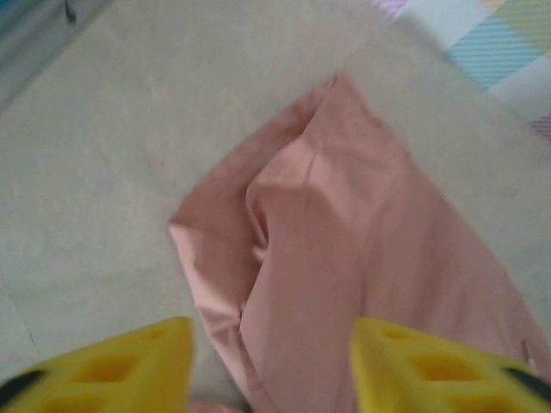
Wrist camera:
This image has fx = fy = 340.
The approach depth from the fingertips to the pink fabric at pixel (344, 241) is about 0.231 m.
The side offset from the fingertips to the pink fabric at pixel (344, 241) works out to 0.077 m right.
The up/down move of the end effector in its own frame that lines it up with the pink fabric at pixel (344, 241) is 0.113 m down.
